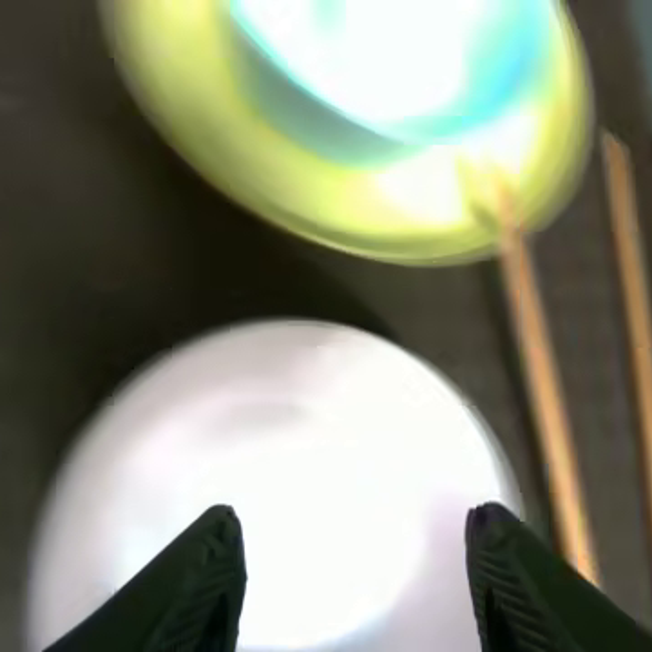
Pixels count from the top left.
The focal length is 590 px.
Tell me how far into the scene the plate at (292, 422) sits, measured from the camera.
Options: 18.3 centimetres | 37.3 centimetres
18.3 centimetres
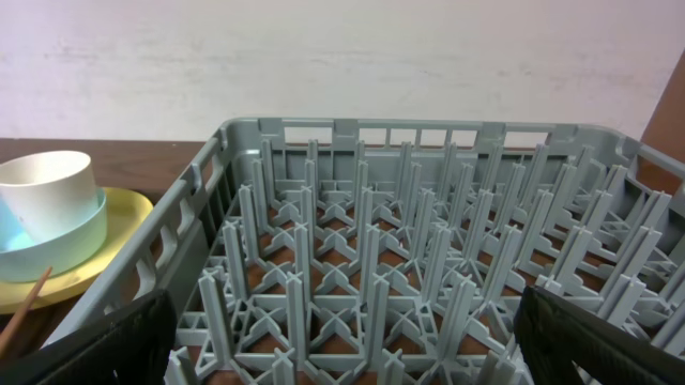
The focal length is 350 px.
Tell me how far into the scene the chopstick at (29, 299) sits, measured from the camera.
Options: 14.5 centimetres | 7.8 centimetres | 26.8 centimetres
26.8 centimetres
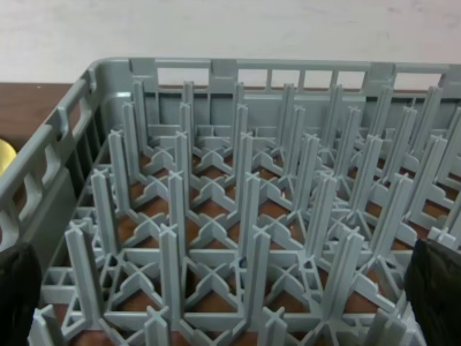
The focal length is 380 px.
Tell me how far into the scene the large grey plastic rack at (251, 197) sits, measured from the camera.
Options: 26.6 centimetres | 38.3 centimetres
26.6 centimetres
